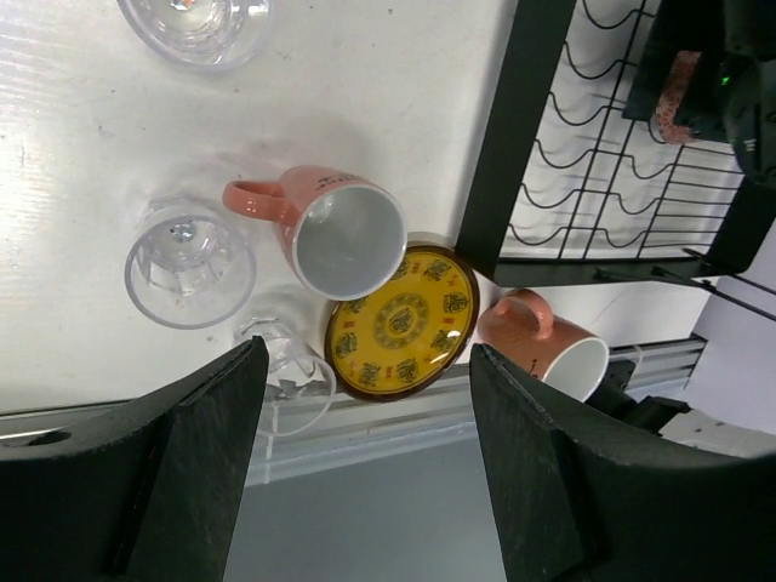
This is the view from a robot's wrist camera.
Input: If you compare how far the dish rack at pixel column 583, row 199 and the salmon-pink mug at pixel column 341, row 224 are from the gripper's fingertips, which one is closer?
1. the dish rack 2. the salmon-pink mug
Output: 2.
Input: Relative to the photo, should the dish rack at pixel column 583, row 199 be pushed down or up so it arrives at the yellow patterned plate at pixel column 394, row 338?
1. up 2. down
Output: 2.
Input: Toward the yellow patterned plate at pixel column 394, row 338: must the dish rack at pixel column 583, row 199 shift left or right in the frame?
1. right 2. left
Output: 2.
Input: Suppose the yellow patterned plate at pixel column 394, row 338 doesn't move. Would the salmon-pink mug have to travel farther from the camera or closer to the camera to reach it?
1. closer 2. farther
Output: 2.
